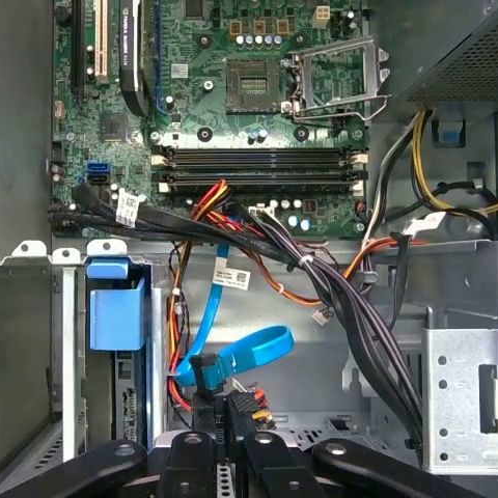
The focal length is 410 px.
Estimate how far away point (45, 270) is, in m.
0.318
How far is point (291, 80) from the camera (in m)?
0.321
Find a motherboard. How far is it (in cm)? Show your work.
Position in the image: (259, 104)
Endpoints: (54, 108), (366, 121)
Apparent span = √((366 − 54)² + (121 − 108)²) = 312 px
Real span ≈ 24.3 cm
Distance from the camera = focal length × real span / apparent span = 410 × 24.3 / 312 = 31.9 cm
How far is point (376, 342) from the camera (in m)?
0.226
